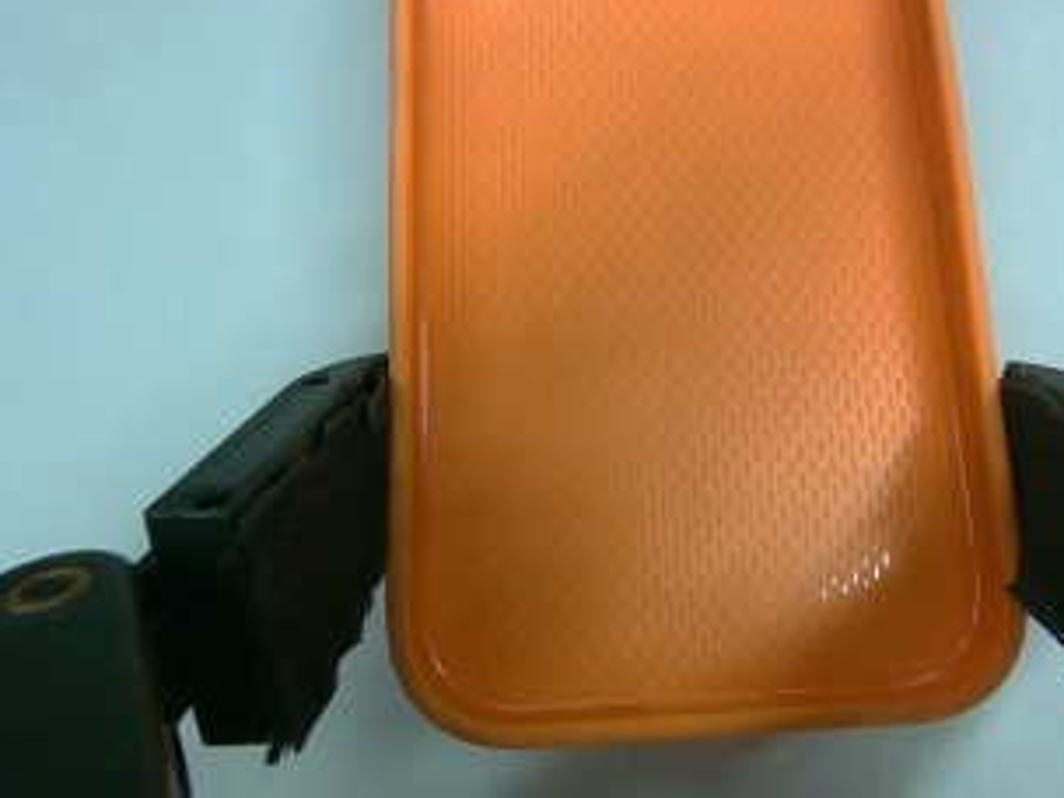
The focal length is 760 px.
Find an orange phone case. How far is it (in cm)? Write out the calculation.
Location: (694, 334)
Edge pixels: (393, 353), (992, 353)
Size in pixels = 992 - 393 = 599 px
Actual size: about 6.9 cm
Distance from the camera = focal length * actual size / size in pixels = 760 * 6.9 / 599 = 8.8 cm
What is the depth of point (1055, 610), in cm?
7.7
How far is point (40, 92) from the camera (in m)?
0.159
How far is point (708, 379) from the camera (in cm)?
9.2
